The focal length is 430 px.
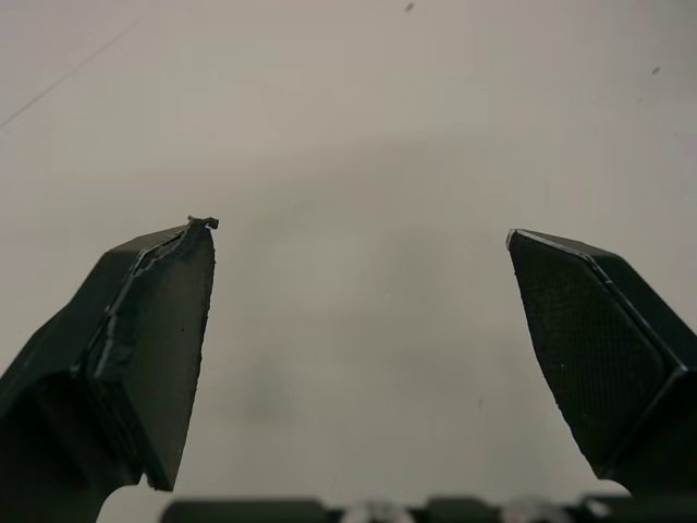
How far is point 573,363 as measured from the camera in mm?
76

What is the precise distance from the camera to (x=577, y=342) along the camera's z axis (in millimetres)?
74

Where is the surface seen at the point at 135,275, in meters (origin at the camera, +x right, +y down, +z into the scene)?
(-0.032, 0.002, 0.065)

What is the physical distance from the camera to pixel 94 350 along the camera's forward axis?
0.056 m

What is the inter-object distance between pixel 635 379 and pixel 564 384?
1.9cm

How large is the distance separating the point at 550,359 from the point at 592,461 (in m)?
0.019

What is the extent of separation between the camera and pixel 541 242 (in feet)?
0.281

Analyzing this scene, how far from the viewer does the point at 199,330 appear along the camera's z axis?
88 mm

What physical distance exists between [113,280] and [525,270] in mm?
79

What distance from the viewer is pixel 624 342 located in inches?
2.47

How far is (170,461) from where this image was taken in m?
0.069

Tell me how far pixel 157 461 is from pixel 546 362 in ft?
0.239

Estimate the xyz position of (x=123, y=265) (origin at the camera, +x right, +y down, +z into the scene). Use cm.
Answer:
(-3.5, 0.1, 6.7)

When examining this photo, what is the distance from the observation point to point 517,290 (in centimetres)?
10.5

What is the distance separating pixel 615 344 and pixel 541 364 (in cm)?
2.4

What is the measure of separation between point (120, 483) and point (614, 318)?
3.15 inches

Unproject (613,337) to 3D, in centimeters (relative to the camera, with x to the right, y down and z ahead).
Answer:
(4.1, 1.2, 6.5)

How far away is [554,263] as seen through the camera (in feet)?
0.264
